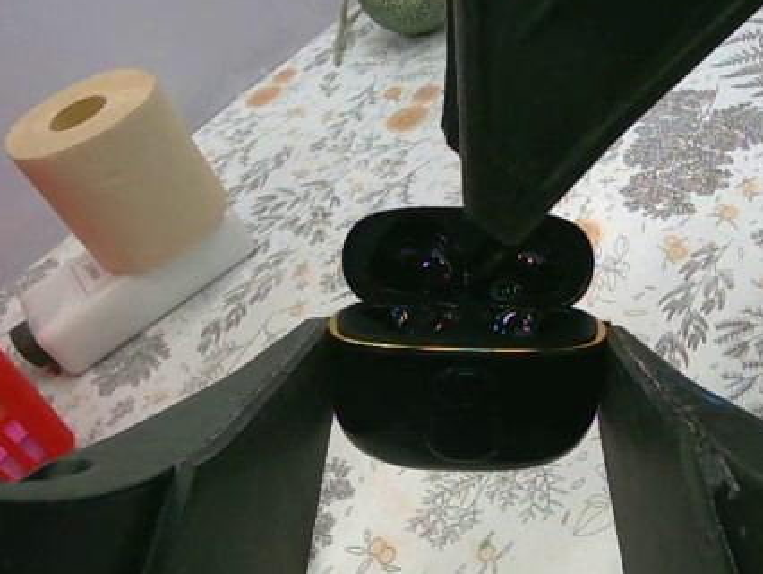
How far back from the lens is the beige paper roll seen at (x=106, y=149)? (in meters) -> 0.445 meters
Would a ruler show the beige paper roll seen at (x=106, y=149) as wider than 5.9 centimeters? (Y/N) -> Y
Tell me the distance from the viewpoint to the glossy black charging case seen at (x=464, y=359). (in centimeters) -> 12.6 centimeters
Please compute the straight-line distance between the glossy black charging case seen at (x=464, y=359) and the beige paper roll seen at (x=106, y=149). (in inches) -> 15.9 inches
